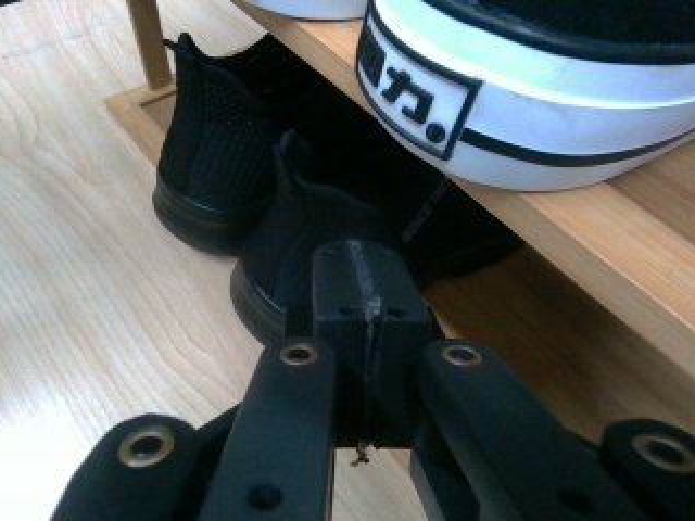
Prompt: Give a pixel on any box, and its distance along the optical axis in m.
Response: Not found

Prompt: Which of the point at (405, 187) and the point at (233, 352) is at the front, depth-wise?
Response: The point at (405, 187)

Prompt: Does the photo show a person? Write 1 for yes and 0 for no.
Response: 0

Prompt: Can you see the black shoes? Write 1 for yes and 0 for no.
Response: 1

